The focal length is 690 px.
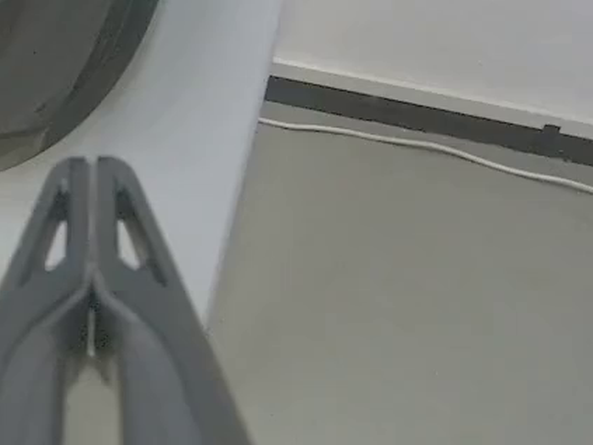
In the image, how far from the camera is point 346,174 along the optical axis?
0.987 metres

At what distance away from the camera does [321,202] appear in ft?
3.059

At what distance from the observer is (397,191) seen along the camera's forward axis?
983 millimetres

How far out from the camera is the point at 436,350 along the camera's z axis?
2.637ft

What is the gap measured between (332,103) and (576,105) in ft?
1.011

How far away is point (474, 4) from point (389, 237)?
1.052 feet

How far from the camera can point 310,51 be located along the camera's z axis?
1.009 metres

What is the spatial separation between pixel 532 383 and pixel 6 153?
592mm

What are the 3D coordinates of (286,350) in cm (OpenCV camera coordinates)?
(-1.3, 13.0, 75.2)

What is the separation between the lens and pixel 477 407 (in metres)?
0.763

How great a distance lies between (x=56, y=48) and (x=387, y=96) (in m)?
0.722

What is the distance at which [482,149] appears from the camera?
107.3 centimetres

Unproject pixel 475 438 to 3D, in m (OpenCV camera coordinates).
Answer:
(0.156, 0.197, 0.736)

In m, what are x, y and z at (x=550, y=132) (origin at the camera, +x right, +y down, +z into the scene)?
(0.330, -0.126, 1.060)

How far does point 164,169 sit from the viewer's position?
0.479m

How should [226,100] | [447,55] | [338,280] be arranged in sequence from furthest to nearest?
1. [447,55]
2. [338,280]
3. [226,100]

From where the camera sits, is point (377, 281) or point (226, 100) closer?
point (226, 100)

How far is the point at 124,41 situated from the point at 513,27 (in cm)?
72.6

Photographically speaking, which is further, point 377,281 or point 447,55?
point 447,55

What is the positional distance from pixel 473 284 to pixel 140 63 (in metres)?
0.567

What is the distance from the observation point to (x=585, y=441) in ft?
2.517

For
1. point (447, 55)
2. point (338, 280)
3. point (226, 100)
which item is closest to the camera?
point (226, 100)
